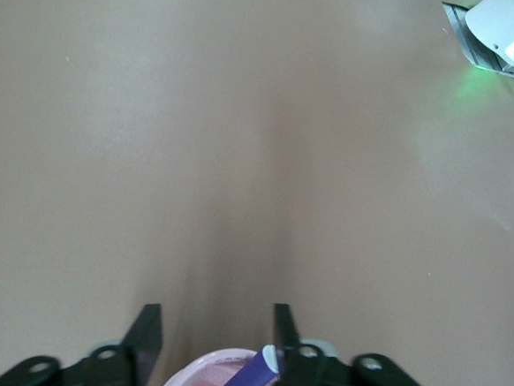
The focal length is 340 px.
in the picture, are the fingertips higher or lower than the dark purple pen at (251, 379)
higher
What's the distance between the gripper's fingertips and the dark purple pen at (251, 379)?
approx. 48 millimetres
